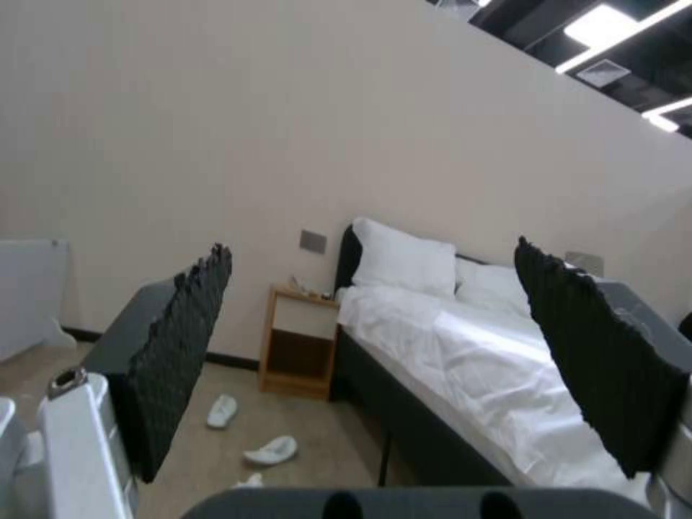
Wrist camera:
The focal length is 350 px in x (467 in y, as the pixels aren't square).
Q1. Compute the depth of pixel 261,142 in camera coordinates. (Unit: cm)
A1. 219.5

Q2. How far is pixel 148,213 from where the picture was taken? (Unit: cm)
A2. 203.6

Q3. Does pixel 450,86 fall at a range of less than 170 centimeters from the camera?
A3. No

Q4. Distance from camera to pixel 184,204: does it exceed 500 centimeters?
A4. No

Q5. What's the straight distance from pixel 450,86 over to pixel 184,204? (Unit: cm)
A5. 187.4

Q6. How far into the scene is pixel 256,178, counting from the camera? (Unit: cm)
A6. 220.5

